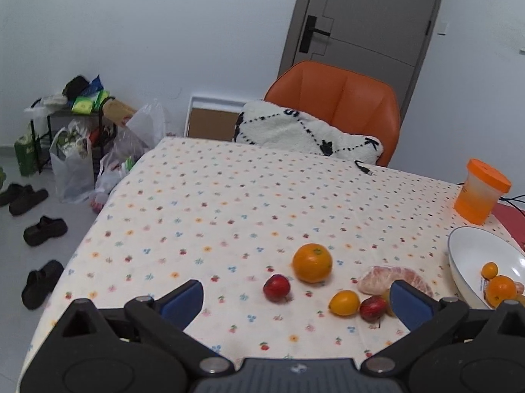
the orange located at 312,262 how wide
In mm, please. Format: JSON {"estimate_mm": 38}
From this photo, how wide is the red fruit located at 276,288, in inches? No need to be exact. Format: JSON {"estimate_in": 1}
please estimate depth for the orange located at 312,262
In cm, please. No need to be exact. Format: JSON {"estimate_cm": 26}
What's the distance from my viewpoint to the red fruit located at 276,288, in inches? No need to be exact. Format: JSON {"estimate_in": 9}
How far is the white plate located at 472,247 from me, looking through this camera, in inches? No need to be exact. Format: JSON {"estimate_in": 14}
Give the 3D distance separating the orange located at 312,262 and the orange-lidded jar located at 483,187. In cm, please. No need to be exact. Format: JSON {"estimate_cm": 39}
